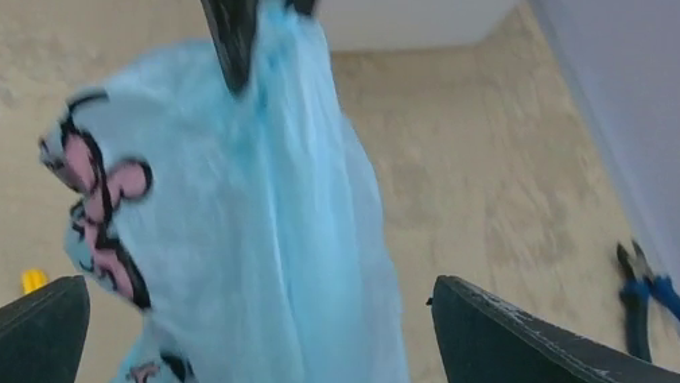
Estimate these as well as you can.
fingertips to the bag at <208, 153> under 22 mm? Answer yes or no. No.
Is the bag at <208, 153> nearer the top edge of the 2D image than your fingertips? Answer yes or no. Yes.
